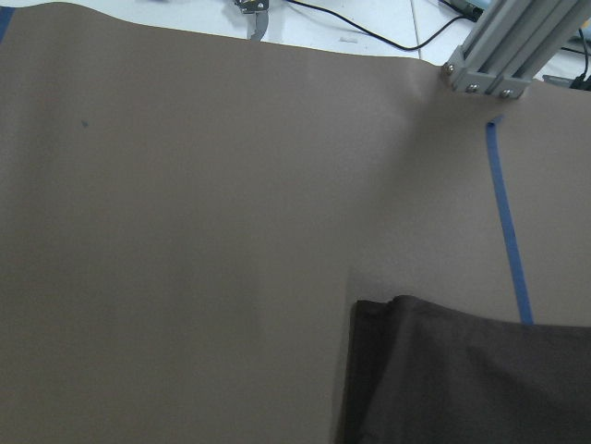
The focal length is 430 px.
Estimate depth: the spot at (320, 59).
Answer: 37.0 centimeters.
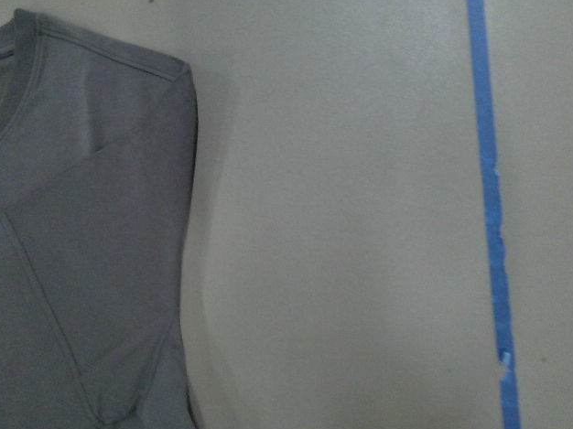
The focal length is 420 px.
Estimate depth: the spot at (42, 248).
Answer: 31.5 centimeters.
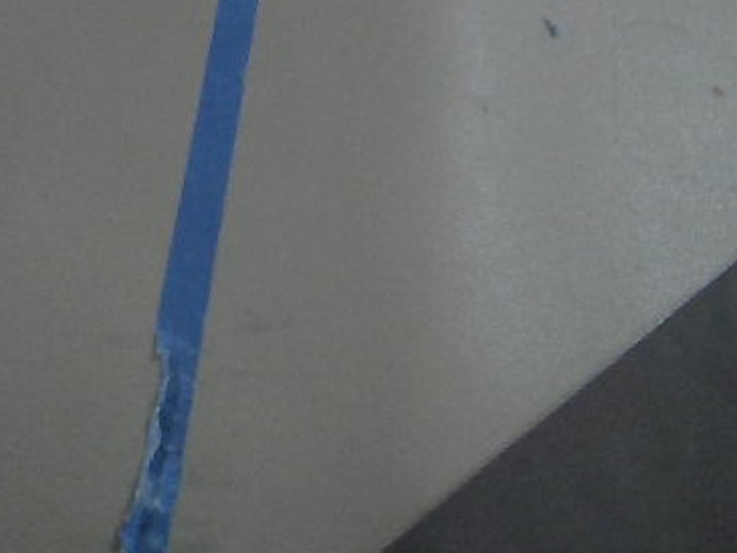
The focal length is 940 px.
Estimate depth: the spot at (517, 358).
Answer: 20.0 centimeters.
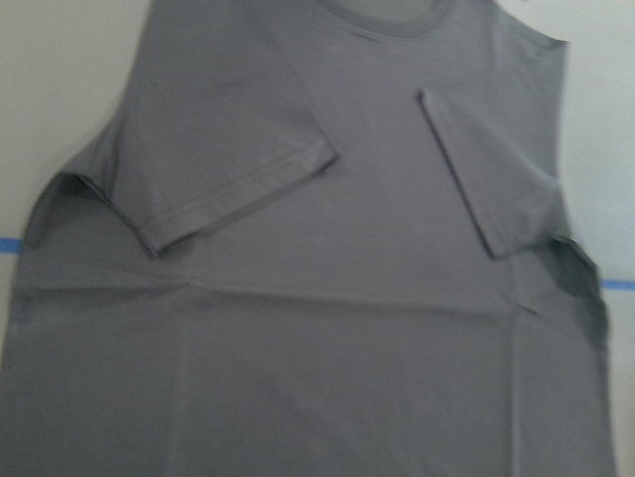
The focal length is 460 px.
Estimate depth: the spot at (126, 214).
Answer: 32.2 centimeters.
